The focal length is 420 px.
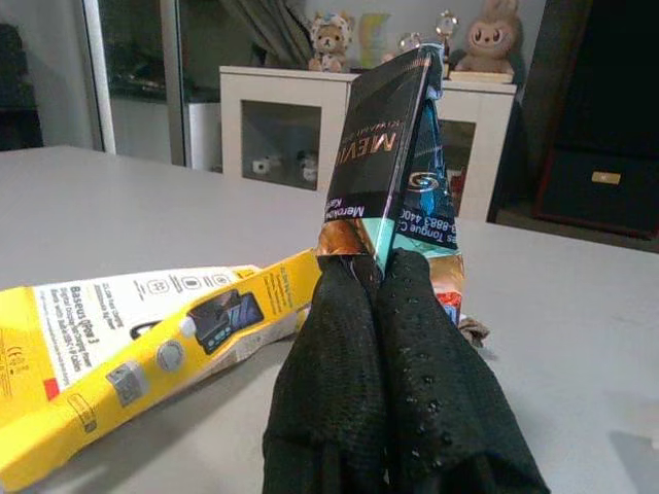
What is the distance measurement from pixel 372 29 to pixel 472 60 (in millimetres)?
315

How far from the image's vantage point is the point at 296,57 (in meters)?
1.400

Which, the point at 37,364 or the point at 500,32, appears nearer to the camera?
the point at 37,364

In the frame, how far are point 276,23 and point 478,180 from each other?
0.882 m

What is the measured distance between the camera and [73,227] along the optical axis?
45.4cm

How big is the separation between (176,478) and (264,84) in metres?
1.057

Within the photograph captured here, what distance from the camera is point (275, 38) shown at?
4.591 ft

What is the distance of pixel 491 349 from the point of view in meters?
0.303

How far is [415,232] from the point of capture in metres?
0.112

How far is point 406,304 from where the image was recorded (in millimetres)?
76

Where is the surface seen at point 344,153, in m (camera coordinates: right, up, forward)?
(0.003, 0.028, 0.126)

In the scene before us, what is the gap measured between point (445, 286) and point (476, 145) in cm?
92.2

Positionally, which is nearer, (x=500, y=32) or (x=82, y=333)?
(x=82, y=333)

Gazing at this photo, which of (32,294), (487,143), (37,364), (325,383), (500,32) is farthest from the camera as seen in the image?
(500,32)

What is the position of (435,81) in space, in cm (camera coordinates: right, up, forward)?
(2.7, 4.4, 11.2)

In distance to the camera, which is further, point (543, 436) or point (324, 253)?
point (543, 436)

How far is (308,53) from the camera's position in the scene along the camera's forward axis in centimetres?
138.8

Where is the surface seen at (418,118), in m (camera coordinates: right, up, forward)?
(0.022, 0.033, 0.108)

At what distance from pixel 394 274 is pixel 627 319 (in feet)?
1.198

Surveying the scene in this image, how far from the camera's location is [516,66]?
1.191 meters

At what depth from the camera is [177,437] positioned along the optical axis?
0.211 metres

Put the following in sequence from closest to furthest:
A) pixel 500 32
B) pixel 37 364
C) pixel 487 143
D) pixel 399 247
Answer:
pixel 399 247
pixel 37 364
pixel 487 143
pixel 500 32
